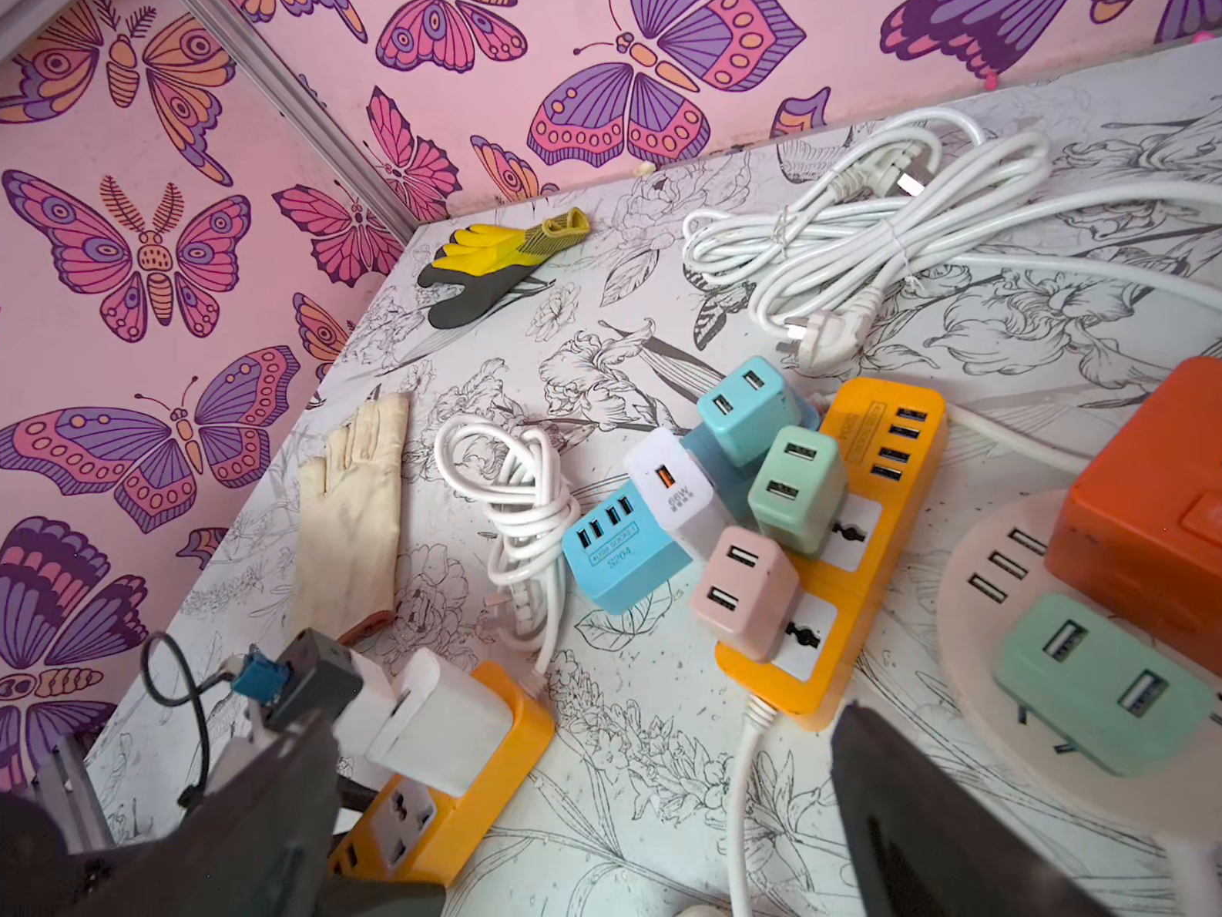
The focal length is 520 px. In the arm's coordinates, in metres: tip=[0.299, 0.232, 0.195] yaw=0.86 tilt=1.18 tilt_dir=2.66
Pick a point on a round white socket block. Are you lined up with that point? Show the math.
Round white socket block: pixel (1019, 552)
Spot straight below the gripper: (795, 820)
Gap right in the image ≈ 0.111 m
Gap up in the image ≈ 0.078 m
Image right, in the arm's axes = (cos(yaw), sin(yaw)) = (cos(0.86), sin(0.86)) = (0.652, 0.758)
Image up, in the arm's axes = (-sin(yaw), cos(yaw)) = (-0.758, 0.652)
Move = gap right × image right + gap up × image up = 0.111 × (0.652, 0.758) + 0.078 × (-0.758, 0.652) = (0.013, 0.135) m
Goal = tip + move = (0.299, 0.232) + (0.013, 0.135) = (0.312, 0.367) m
Length of the move = √(0.013² + 0.135²) = 0.136 m
Lined up (within 0.02 m)? 0.136 ≥ 0.02, so no
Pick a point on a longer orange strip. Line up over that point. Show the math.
Longer orange strip: pixel (876, 505)
Spot straight below the gripper: (795, 820)
Gap right in the image ≈ 0.068 m
Gap up in the image ≈ 0.108 m
Image right, in the arm's axes = (cos(yaw), sin(yaw)) = (cos(0.86), sin(0.86)) = (0.652, 0.758)
Image up, in the arm's axes = (-sin(yaw), cos(yaw)) = (-0.758, 0.652)
Move = gap right × image right + gap up × image up = 0.068 × (0.652, 0.758) + 0.108 × (-0.758, 0.652) = (-0.038, 0.122) m
Goal = tip + move = (0.299, 0.232) + (-0.038, 0.122) = (0.261, 0.354) m
Length of the move = √((-0.038)² + 0.122²) = 0.128 m
Lined up before the move (within 0.02 m)? 0.128 ≥ 0.02, so no
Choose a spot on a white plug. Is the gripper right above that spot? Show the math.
White plug: pixel (442, 722)
Spot straight below the gripper: (795, 820)
Gap right in the image ≈ -0.129 m
Gap up in the image ≈ 0.032 m
Image right, in the arm's axes = (cos(yaw), sin(yaw)) = (cos(0.86), sin(0.86)) = (0.652, 0.758)
Image up, in the arm's axes = (-sin(yaw), cos(yaw)) = (-0.758, 0.652)
Move = gap right × image right + gap up × image up = -0.129 × (0.652, 0.758) + 0.032 × (-0.758, 0.652) = (-0.108, -0.077) m
Goal = tip + move = (0.299, 0.232) + (-0.108, -0.077) = (0.191, 0.155) m
Length of the move = √((-0.108)² + (-0.077)²) = 0.133 m
Lined up (within 0.02 m)? 0.133 ≥ 0.02, so no
